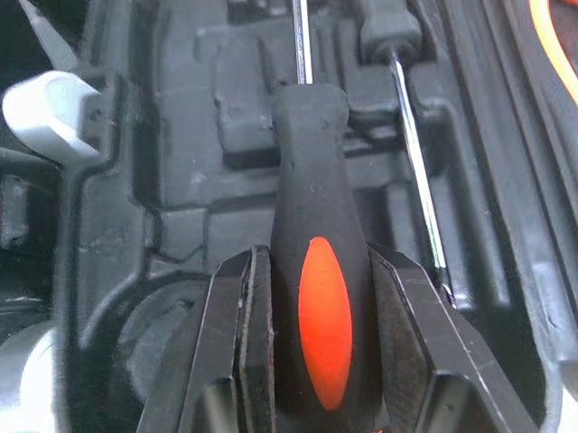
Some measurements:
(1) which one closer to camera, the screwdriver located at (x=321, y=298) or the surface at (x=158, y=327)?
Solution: the screwdriver located at (x=321, y=298)
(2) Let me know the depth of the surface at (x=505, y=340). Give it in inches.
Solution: 4 inches
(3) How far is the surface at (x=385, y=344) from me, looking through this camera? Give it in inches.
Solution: 3 inches
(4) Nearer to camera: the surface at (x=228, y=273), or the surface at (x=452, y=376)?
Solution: the surface at (x=452, y=376)
